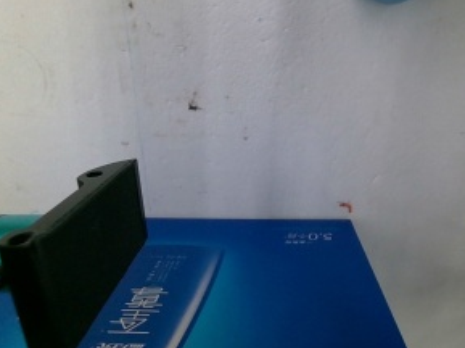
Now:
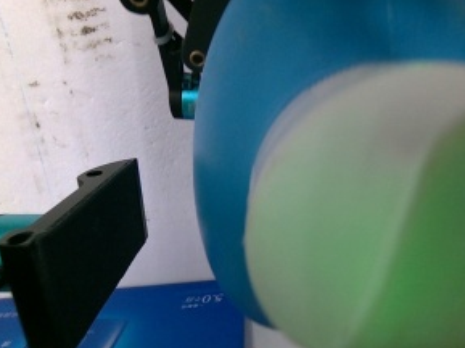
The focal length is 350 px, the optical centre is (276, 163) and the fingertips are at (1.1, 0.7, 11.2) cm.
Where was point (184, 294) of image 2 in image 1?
[283, 229]
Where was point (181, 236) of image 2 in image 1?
[281, 162]
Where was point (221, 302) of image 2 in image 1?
[332, 240]
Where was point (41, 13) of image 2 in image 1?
out of view
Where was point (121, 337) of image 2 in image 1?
[222, 266]
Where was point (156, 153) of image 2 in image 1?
[268, 54]
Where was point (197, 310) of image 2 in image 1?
[305, 246]
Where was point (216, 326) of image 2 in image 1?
[333, 267]
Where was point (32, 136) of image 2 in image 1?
[123, 18]
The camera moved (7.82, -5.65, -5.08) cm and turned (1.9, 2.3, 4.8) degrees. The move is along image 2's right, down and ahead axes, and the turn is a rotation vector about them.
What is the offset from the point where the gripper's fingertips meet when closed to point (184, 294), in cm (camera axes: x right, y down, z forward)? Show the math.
Match in image 1: (283, 229)
Lens distortion: small
With the camera's turn undone = (283, 229) rotated by (-1.9, -2.3, -4.8) degrees = (275, 241)
Shift in x = 275 − 184 = 91 px
Pixels from centre = 275 − 276 = -1 px
Depth = (focal length × move right − pixels from centre × move ahead) / shift = (350 × 7.82 − (-1) × (-5.08)) / 91 = (2737 − 5.08) / 91 = 2731.92 / 91 = 30.0 cm
Right of the camera = (x − centre x) × depth / focal length = (184 − 276) × 30.0 / 350 = -7.9 cm
Down from the camera = (y − centre y) × depth / focal length = (294 − 163) × 30.0 / 350 = 11.2 cm
From the fingertips = (right, down, depth) − fingertips = (-7.9, 11.2, 30.0) − (1.1, 0.7, 11.2) = (-9.0, 10.5, 18.8) cm
Between the fingers? no
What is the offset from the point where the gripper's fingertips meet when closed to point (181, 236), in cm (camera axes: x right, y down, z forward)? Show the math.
Match in image 1: (281, 162)
Lens distortion: small
With the camera's turn undone = (281, 162) rotated by (-1.9, -2.3, -4.8) degrees = (267, 174)
Shift in x = 267 − 181 = 86 px
Pixels from centre = 267 − 276 = -9 px
Depth = (focal length × move right − pixels from centre × move ahead) / shift = (350 × 7.82 − (-9) × (-5.08)) / 86 = (2737 − 45.72) / 86 = 2691.28 / 86 = 31.3 cm
Right of the camera = (x − centre x) × depth / focal length = (181 − 276) × 31.3 / 350 = -8.5 cm
Down from the camera = (y − centre y) × depth / focal length = (236 − 163) × 31.3 / 350 = 6.5 cm
From the fingertips = (right, down, depth) − fingertips = (-8.5, 6.5, 31.3) − (1.1, 0.7, 11.2) = (-9.6, 5.8, 20.1) cm
Between the fingers? no
